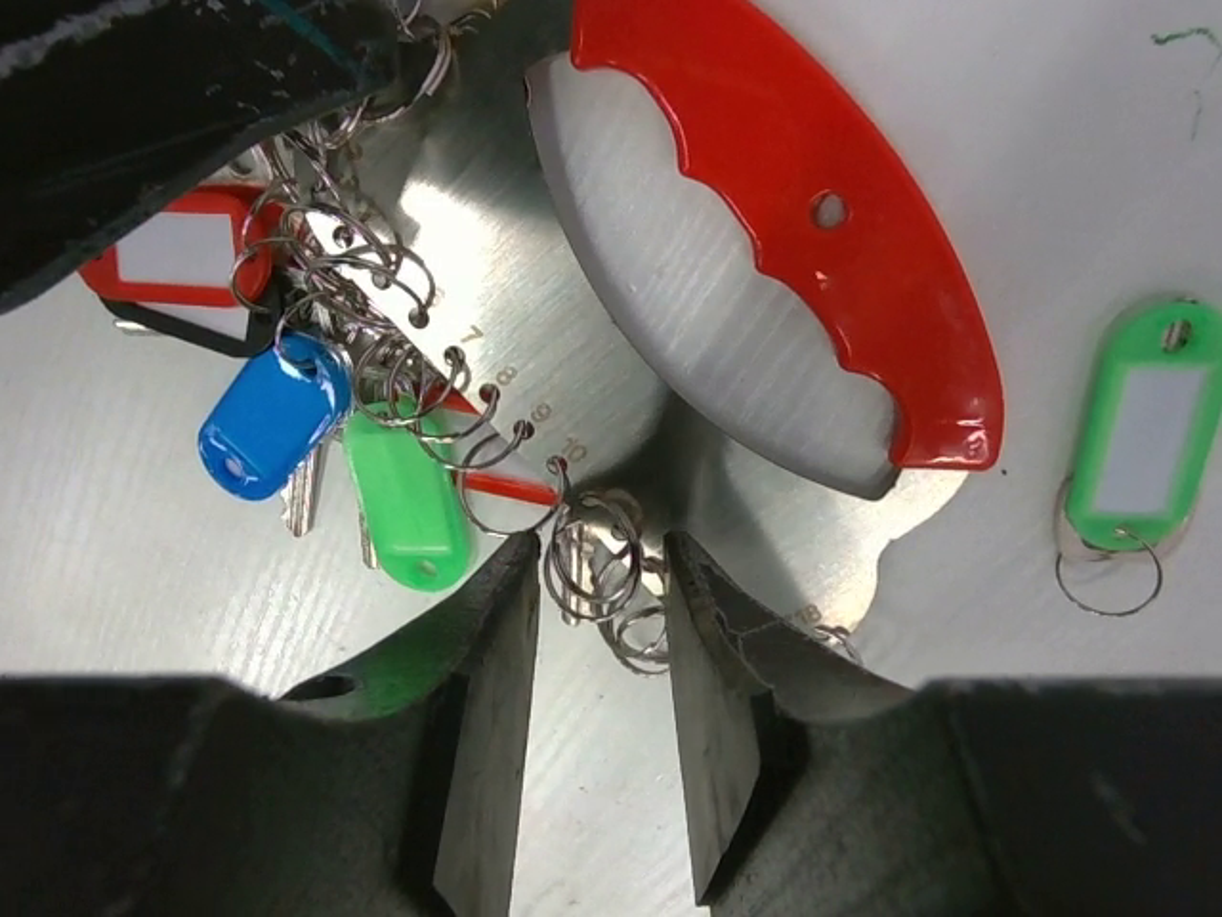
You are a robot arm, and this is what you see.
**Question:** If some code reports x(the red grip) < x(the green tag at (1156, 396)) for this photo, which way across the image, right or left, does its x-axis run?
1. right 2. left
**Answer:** 1

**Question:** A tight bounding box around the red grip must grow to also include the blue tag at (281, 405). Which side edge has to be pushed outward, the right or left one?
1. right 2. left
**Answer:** 2

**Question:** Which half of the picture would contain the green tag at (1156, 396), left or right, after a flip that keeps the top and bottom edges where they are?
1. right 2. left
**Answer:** 2

